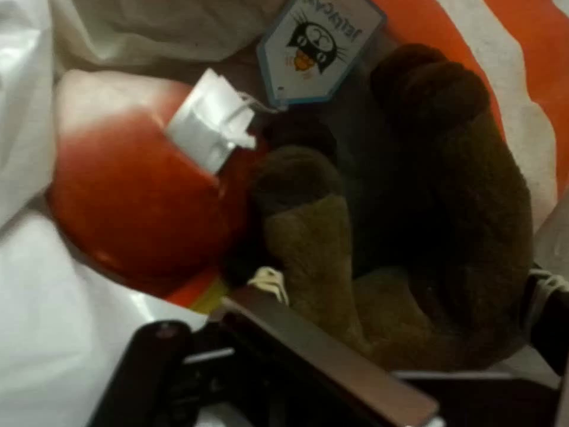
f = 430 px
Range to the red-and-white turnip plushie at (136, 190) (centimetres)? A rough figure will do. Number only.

13

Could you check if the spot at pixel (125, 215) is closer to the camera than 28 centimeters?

yes

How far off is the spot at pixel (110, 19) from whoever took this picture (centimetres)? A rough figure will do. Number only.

14

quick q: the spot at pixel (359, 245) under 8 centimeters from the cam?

no

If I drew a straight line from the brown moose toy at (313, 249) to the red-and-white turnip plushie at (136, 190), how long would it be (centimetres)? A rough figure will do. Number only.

6

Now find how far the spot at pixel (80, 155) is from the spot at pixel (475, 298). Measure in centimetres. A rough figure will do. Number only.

13

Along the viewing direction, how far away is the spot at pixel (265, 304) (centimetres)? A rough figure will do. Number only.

11

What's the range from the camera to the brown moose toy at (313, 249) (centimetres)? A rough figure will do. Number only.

14

